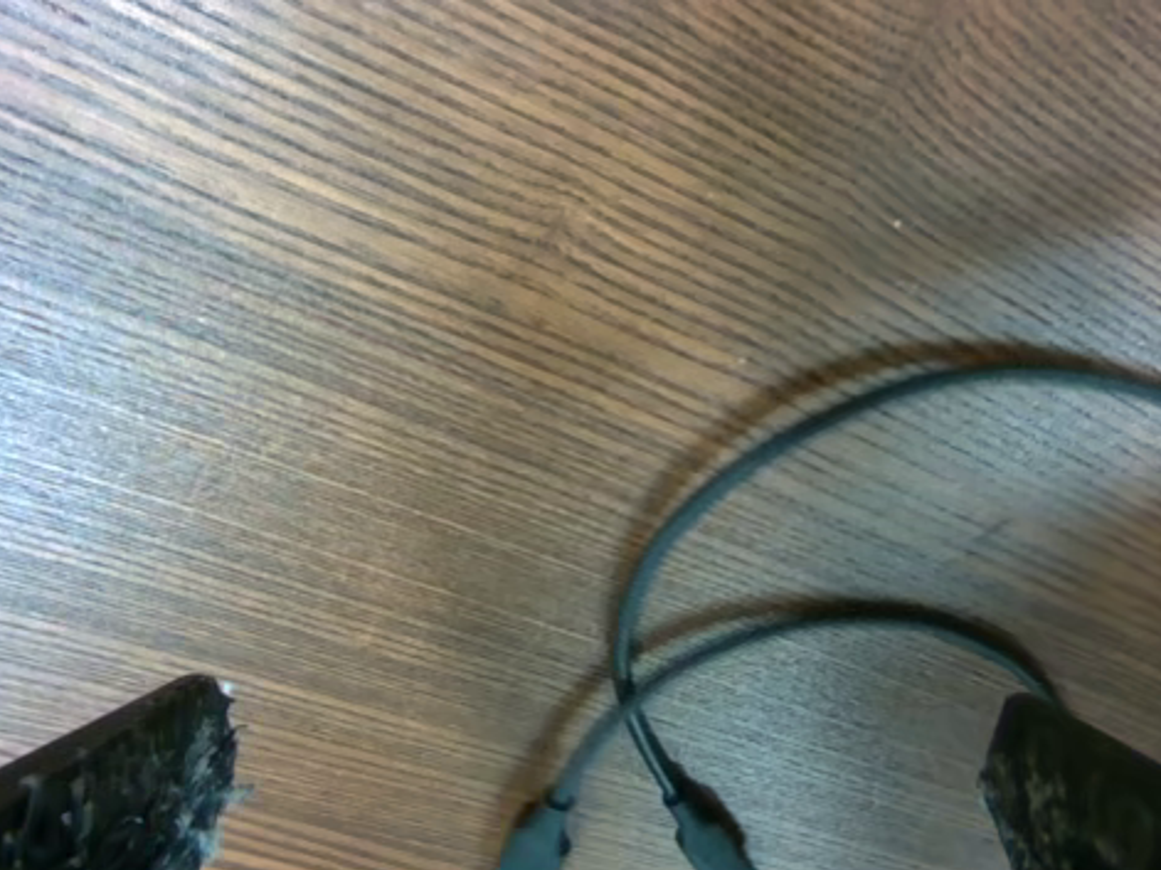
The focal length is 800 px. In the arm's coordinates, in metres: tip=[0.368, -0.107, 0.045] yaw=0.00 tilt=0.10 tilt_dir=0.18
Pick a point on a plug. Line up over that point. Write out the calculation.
Plug: at (538, 846)
Going straight down, the gripper lands at: (586, 495)
Offset right in the image ≈ -0.013 m
Offset up in the image ≈ -0.094 m
Image right, in the arm's axes = (cos(yaw), sin(yaw)) = (cos(0.00), sin(0.00)) = (1.000, 0.000)
Image up, in the arm's axes = (-sin(yaw), cos(yaw)) = (0.000, 1.000)
Move = offset right * image right + offset up * image up = -0.013 * (1.000, 0.000) + (-0.094) * (0.000, 1.000) = (-0.013, -0.094) m
Target = tip + move = (0.368, -0.107) + (-0.013, -0.094) = (0.355, -0.201) m
Distance to move = sqrt((-0.013)^2 + (-0.094)^2) = 0.095 m
Lined up to begin with (within 0.02 m)? 0.095 >= 0.02, so no
